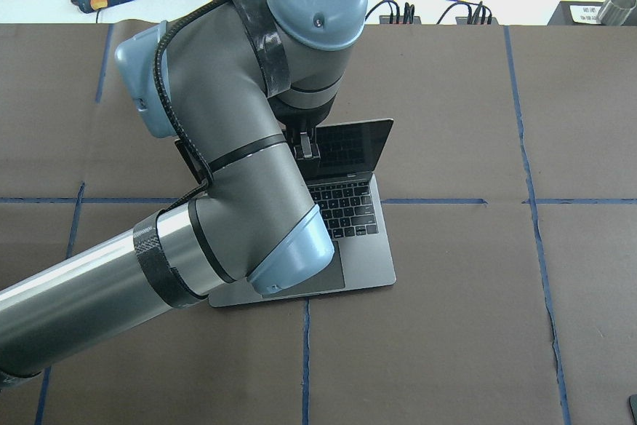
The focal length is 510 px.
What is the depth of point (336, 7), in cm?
35.8
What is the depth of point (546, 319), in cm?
82.3
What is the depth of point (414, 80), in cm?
98.8
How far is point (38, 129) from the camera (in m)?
0.94
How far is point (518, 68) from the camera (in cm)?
100.4
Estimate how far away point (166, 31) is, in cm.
36.6
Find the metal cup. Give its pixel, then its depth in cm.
(615, 12), 107.9 cm
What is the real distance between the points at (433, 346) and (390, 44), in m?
0.61
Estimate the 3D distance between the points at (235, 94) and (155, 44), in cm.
6.5
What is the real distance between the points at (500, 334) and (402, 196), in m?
0.29
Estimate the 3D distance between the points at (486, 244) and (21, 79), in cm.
92.8
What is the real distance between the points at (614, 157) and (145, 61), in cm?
88.0
